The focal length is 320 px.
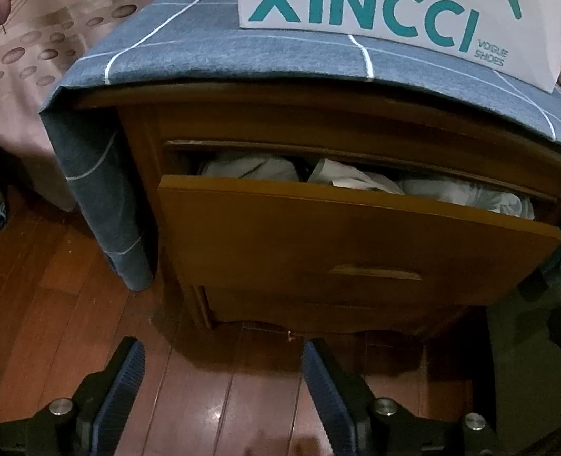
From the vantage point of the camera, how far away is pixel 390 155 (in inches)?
9.54

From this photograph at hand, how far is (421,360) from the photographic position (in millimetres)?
555

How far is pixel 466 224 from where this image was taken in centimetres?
23.9

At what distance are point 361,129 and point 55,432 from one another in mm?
238

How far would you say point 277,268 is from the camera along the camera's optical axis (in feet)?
1.004

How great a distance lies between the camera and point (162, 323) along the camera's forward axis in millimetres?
559

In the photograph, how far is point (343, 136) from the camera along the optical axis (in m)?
0.230

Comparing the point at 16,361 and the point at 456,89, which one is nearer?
the point at 456,89

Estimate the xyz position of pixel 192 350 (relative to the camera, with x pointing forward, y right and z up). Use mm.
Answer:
(534, -152, -219)

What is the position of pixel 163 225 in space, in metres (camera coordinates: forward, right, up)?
(0.285, -0.107, 0.003)

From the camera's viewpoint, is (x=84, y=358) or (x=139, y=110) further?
(x=84, y=358)

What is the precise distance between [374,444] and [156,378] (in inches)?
20.94

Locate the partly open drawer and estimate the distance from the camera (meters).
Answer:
(354,239), 0.264 meters

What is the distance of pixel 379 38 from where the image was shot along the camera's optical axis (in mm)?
189

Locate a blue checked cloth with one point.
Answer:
[176,45]

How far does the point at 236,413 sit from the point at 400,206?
434 mm

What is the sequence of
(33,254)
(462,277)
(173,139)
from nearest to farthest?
1. (173,139)
2. (462,277)
3. (33,254)

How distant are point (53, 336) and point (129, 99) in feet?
1.861

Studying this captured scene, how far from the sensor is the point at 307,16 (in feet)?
0.576

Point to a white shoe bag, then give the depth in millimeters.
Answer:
(463, 194), 281 millimeters
